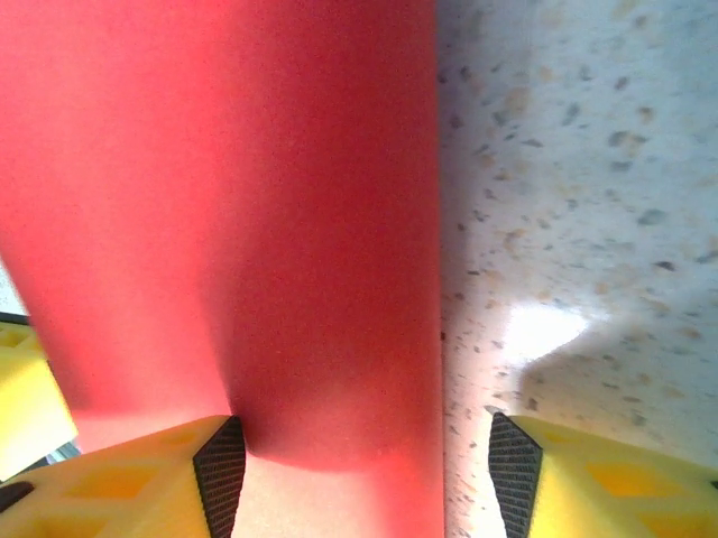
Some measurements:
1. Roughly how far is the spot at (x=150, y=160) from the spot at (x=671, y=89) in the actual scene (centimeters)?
8 centimeters
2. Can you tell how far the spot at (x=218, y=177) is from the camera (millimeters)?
73 millimeters
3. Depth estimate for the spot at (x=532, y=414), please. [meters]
0.10 meters
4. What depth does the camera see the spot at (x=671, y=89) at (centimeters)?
6 centimeters
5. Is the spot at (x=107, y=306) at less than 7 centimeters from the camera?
no
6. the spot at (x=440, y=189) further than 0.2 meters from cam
no
